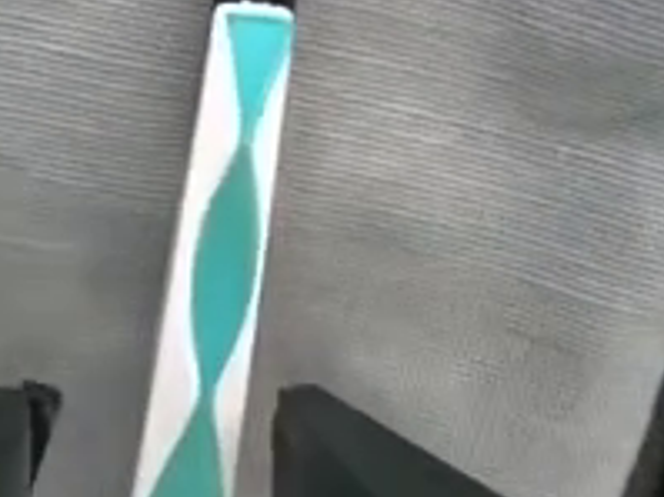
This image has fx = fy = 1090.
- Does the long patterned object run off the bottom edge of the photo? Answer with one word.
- Yes
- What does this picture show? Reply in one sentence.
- A narrow white object with a wavy teal pattern lies on a grey, finely lined surface, with dark gripper parts near the bottom.
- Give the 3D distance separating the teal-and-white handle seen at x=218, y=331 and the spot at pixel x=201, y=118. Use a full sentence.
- Going straight from the teal-and-white handle seen at x=218, y=331 to the spot at pixel x=201, y=118 covers 21 mm.
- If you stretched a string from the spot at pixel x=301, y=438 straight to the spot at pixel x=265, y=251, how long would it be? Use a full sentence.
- The actual distance between the spot at pixel x=301, y=438 and the spot at pixel x=265, y=251 is close to 19 mm.
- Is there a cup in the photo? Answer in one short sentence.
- No, there is no cup in the photo.
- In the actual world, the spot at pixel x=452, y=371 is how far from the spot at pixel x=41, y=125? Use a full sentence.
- The distance of the spot at pixel x=452, y=371 from the spot at pixel x=41, y=125 is about 49 mm.
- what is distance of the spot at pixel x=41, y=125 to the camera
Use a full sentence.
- The spot at pixel x=41, y=125 is at a depth of 97 mm.
